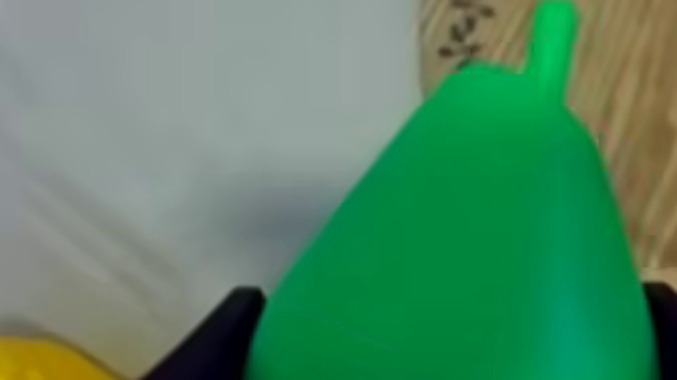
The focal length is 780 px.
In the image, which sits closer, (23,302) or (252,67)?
(252,67)

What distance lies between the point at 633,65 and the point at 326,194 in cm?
16.9

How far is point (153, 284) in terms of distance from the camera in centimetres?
44.4

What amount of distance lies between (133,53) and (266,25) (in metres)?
0.085

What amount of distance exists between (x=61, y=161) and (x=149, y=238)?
0.252 feet

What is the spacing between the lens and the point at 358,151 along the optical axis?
39.9cm

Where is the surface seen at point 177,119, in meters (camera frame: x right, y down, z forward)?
(-0.090, -0.039, 0.429)

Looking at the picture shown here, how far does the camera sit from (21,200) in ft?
1.546

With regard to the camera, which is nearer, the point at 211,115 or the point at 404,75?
the point at 404,75

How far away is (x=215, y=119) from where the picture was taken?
1.383ft

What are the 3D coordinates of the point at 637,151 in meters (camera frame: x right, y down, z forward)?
(0.144, -0.018, 0.355)

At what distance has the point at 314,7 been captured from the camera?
0.399m

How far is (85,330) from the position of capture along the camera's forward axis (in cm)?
46.7

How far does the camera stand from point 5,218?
18.84 inches

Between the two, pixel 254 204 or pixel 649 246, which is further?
pixel 254 204

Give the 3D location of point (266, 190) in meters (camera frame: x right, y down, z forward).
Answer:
(-0.039, 0.000, 0.417)

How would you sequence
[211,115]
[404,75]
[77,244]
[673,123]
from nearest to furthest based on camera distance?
[673,123] < [404,75] < [211,115] < [77,244]

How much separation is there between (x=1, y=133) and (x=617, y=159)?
1.222 feet

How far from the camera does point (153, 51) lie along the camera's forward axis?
1.410 feet

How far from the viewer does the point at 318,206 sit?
408 millimetres

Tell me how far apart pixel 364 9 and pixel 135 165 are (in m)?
0.160

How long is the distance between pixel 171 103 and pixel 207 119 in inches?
0.98

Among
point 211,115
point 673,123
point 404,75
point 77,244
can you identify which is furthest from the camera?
point 77,244
